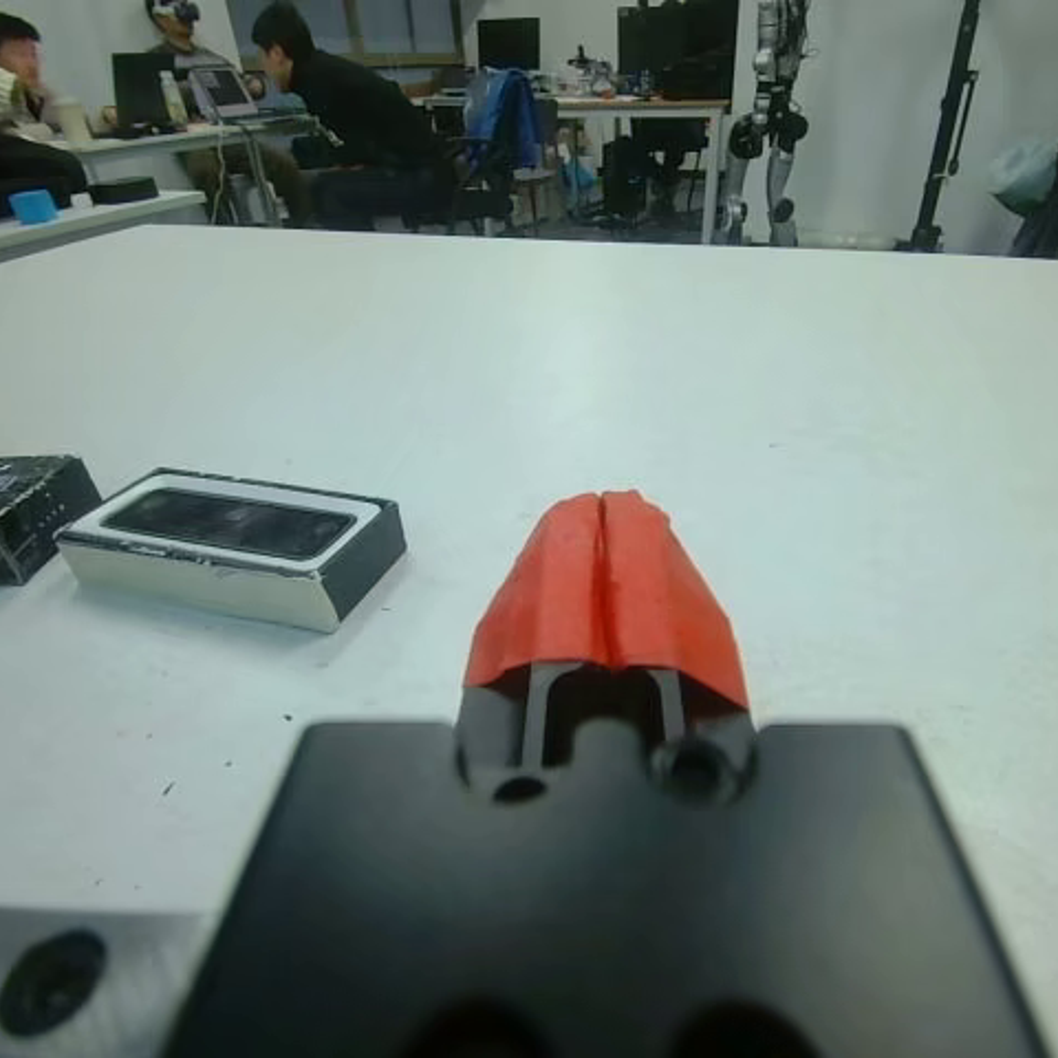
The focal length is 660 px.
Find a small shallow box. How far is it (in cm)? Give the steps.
Location: (230, 545)
Edge pixels: (68, 524), (387, 570)
Apparent span = √((387 - 68)² + (570 - 524)²) = 322 px
Real span ≈ 10.7 cm
Depth = focal length · real span / apparent span = 660 · 10.7 / 322 = 21.9 cm
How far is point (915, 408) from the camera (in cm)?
34.9
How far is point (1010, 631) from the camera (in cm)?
20.5
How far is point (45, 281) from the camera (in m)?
0.662
